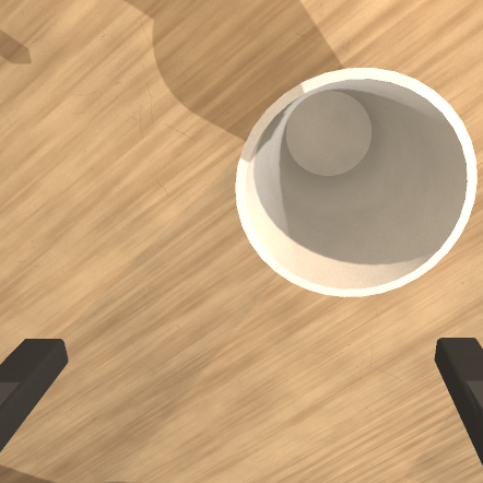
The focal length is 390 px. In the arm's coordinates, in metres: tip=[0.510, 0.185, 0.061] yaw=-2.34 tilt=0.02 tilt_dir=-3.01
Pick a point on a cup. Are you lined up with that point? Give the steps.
Cup: at (356, 181)
Where the gripper would land: (264, 259)
Error right in the image ≈ 0.042 m
Error up in the image ≈ 0.002 m
Image right, in the arm's axes = (cos(yaw), sin(yaw)) = (cos(-2.34), sin(-2.34)) = (-0.696, -0.718)
Image up, in the arm's axes = (-sin(yaw), cos(yaw)) = (0.718, -0.696)
Move = error right × image right + error up × image up = 0.042 × (-0.696, -0.718) + 0.002 × (0.718, -0.696) = (-0.028, -0.032) m
New position = tip + move = (0.510, 0.185) + (-0.028, -0.032) = (0.482, 0.153) m
Distance to move = √((-0.028)² + (-0.032)²) = 0.043 m
Lined up (within 0.02 m)? 0.043 ≥ 0.02, so no
